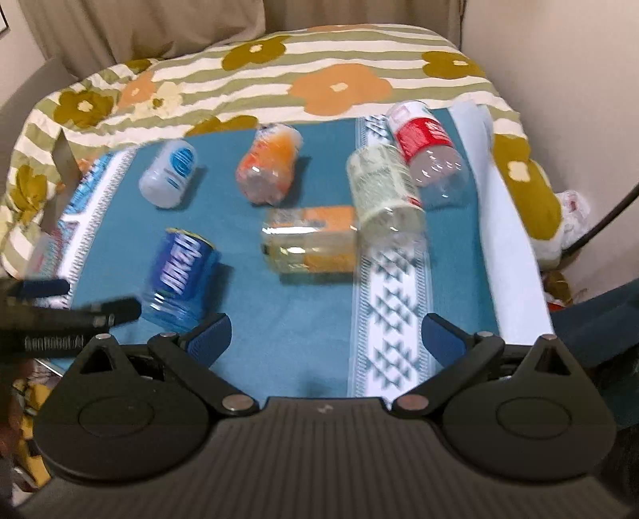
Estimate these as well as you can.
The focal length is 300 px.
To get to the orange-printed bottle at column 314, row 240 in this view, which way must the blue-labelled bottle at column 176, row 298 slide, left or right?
right

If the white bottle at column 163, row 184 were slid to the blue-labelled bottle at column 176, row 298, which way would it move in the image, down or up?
down

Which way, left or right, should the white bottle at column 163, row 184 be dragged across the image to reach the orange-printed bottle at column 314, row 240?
right

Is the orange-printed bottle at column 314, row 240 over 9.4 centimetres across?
no

